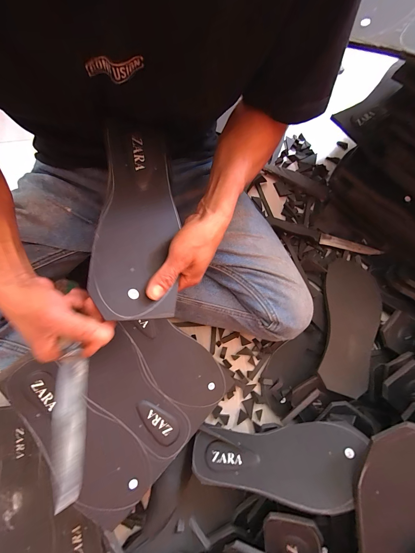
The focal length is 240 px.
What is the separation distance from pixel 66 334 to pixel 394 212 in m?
0.575

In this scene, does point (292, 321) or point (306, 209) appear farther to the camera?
point (306, 209)

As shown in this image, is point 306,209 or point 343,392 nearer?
point 343,392

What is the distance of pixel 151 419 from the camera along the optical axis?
1.240 feet

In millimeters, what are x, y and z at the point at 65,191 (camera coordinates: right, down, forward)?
(-230, -138, 391)

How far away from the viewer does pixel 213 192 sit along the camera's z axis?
0.299m

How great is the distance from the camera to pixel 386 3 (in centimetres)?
31.0

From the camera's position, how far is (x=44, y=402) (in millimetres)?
342

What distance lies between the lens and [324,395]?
40.2 centimetres

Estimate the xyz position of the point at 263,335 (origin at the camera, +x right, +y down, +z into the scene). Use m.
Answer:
(0.094, 0.099, 0.406)

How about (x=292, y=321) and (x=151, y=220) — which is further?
(x=292, y=321)

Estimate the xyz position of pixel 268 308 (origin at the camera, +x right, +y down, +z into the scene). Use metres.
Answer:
(0.093, 0.048, 0.367)

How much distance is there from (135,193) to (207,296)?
0.198 m

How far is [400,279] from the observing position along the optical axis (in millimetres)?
458

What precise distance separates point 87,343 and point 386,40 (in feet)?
1.621

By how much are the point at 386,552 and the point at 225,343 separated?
32.6cm

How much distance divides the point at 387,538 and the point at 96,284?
44.4 centimetres

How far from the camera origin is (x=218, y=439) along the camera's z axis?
391mm

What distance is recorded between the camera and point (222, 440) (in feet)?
1.272

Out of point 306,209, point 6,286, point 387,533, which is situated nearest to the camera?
point 6,286

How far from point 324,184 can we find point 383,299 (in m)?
0.279

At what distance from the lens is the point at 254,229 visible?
1.328 ft

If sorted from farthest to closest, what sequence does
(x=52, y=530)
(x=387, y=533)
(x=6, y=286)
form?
(x=52, y=530) → (x=387, y=533) → (x=6, y=286)
